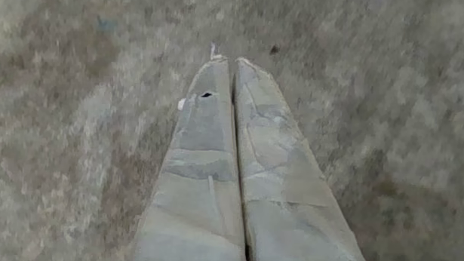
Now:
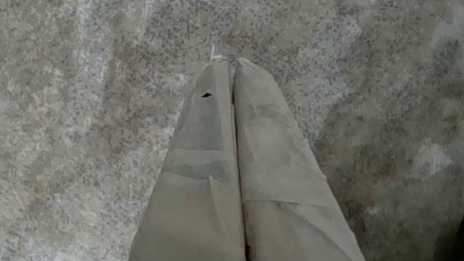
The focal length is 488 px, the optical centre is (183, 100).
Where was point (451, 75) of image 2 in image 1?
[381, 177]
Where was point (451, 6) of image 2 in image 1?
[372, 124]
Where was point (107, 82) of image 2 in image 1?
[105, 186]
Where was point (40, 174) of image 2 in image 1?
out of view
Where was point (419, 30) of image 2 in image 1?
[350, 142]
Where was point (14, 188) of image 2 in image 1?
out of view
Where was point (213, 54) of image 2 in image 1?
hidden
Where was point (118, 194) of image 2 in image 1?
out of view
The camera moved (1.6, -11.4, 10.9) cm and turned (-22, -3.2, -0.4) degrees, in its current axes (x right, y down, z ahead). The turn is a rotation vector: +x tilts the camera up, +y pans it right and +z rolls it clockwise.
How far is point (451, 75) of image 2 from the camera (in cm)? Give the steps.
Match in image 1: (381, 177)
Lens distortion: small
Corrected for the turn = (381, 177) rotated by (22, 3.2, 0.4) degrees = (417, -12)
Disparity in y = -12 - 75 = -87 px
Pixels from centre = -12 - 100 = -112 px
Depth = (focal length * move down - pixels from centre * move ahead) / disparity = (488 * (-11.4) - (-112) * 10.9) / (-87) = (-5563.2 - (-1220.8)) / (-87) = -4342.4 / (-87) = 49.9 cm
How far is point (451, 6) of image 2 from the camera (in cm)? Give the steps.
Match in image 1: (372, 124)
Lens distortion: small
Corrected for the turn = (372, 124) rotated by (22, 3.2, 0.4) degrees = (417, -70)
Disparity in y = -70 - 6 = -76 px
Pixels from centre = -70 - 100 = -170 px
Depth = (focal length * move down - pixels from centre * move ahead) / disparity = (488 * (-11.4) - (-170) * 10.9) / (-76) = (-5563.2 - (-1853)) / (-76) = -3710.2 / (-76) = 48.8 cm
